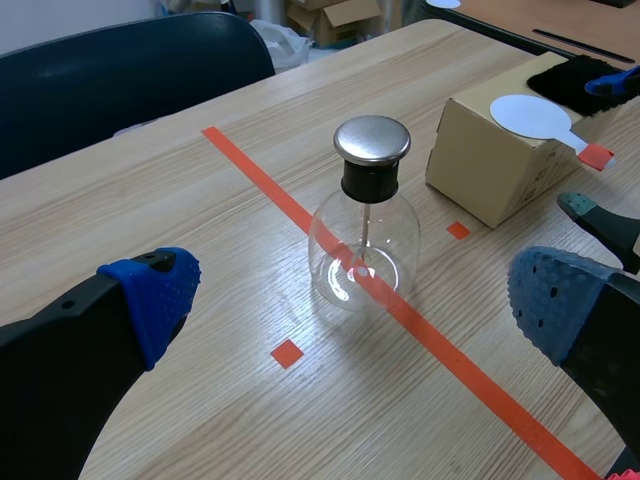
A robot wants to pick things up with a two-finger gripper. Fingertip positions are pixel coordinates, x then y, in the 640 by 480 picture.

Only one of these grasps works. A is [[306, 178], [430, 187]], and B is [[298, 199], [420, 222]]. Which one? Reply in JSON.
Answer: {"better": "A", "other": "slips"}

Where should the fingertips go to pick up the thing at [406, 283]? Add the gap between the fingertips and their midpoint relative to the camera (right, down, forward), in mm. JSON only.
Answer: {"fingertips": [[314, 176], [423, 178]], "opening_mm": 75, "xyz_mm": [31, -48, 270]}

